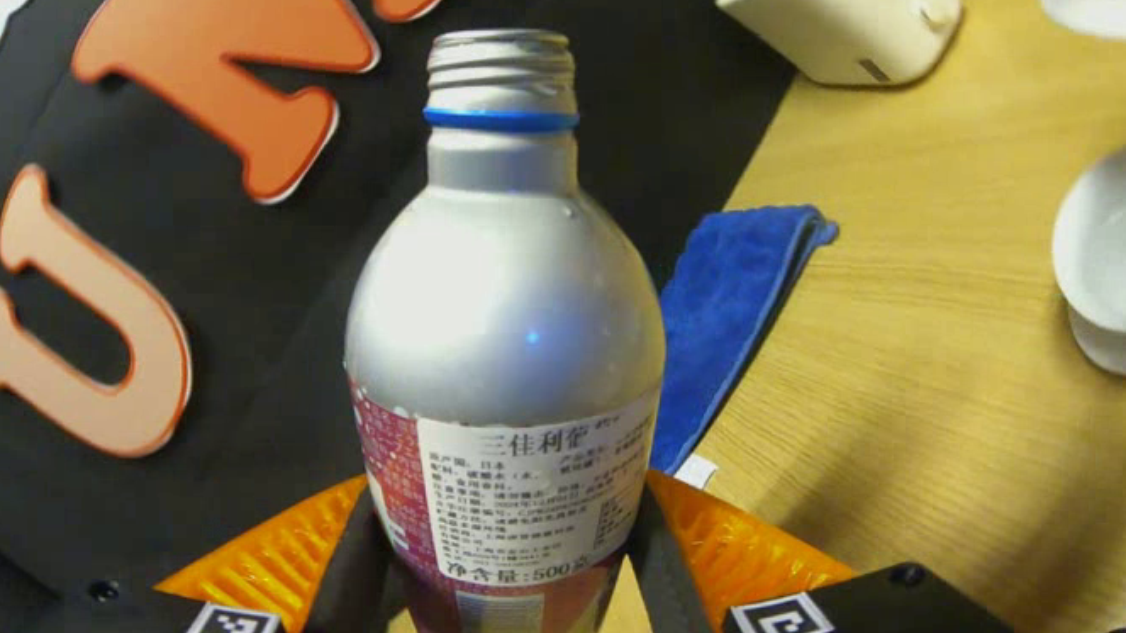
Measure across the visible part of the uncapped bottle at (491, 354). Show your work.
Actual size: about 5.7 cm
Edges: (345, 354), (663, 354)
Size in pixels = 663 - 345 = 318 px
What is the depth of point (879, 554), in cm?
15.5
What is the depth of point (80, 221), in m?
0.420
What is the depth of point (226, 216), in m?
0.454
